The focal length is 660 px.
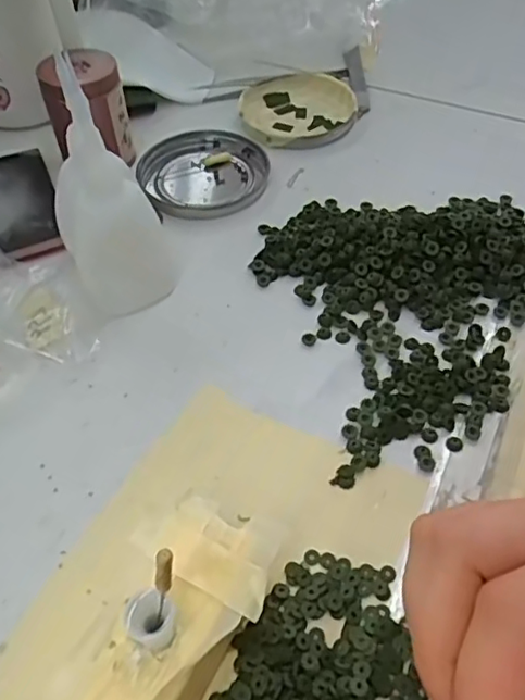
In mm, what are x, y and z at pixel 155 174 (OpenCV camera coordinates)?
(-66, -110, 409)

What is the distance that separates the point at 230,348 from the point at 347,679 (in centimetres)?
15.2

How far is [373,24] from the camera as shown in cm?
52.6

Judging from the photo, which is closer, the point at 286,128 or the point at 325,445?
the point at 325,445

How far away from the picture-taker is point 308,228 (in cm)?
36.9

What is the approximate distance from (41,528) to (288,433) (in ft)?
0.345

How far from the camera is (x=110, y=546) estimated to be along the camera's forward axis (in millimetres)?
262

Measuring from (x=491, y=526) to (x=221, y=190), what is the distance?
28.3 cm

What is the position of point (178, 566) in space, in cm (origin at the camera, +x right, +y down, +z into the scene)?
(-2.7, 7.0, 22.1)

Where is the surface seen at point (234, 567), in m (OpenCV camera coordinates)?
(-0.009, 0.070, 0.220)

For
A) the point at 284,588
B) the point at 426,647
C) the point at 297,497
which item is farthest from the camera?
the point at 297,497

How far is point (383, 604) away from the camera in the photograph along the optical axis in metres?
0.243

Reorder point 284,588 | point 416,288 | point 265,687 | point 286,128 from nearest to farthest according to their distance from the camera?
point 265,687 → point 284,588 → point 416,288 → point 286,128

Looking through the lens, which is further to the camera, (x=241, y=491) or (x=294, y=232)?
(x=294, y=232)

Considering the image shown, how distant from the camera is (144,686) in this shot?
0.201 meters

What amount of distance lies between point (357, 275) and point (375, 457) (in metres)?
0.102

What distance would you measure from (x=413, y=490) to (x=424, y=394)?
0.149 feet

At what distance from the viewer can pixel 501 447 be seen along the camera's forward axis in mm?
279

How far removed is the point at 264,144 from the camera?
0.426 m

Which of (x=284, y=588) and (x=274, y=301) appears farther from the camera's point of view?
(x=274, y=301)

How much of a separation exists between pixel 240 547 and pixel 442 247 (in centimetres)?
19.4

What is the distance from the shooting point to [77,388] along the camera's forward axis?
1.013 feet

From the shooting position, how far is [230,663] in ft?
0.766
